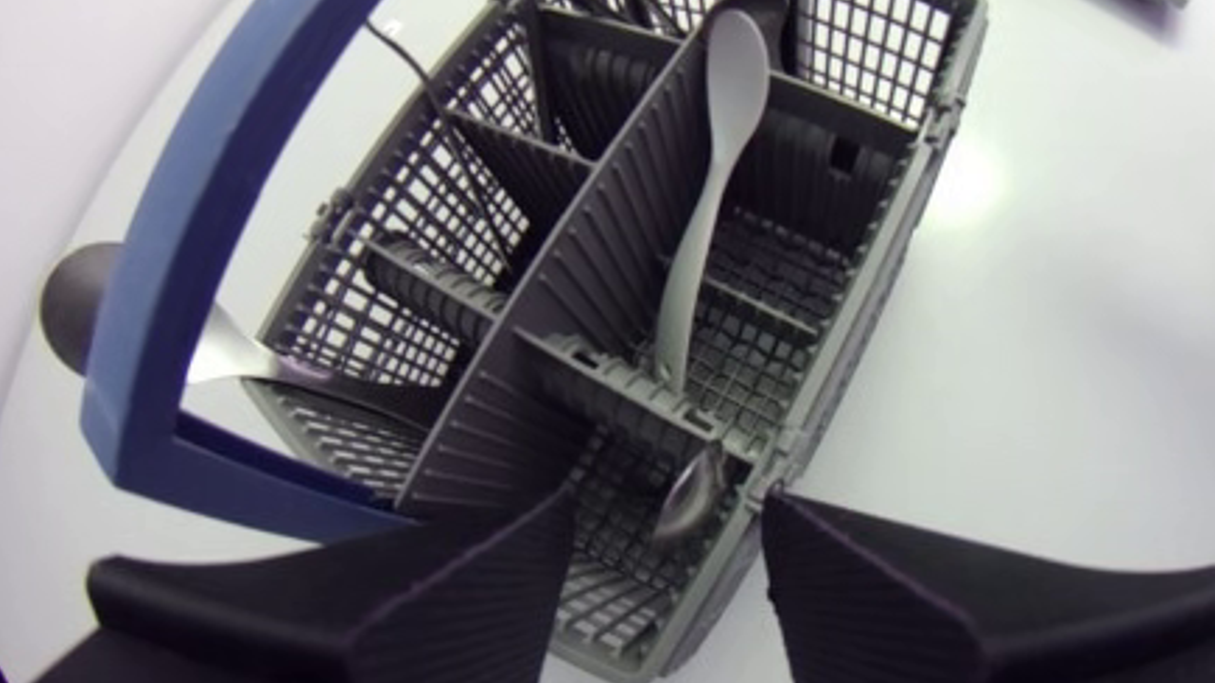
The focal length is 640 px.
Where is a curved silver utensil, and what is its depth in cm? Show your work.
Position in the image: (695, 496)
Opposite edges: (672, 542), (722, 442)
Apparent size = √((722 - 672)² + (542 - 442)²) = 112 px
Real size ≈ 2.4 cm
Depth = focal length × real size / apparent size = 640 × 2.4 / 112 = 13.7 cm
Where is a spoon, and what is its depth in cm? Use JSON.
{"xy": [233, 356], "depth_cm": 15.8}
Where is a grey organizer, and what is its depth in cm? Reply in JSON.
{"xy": [482, 194], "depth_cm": 21.8}
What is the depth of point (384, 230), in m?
0.190
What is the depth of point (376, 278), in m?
0.187
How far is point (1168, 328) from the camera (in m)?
0.231
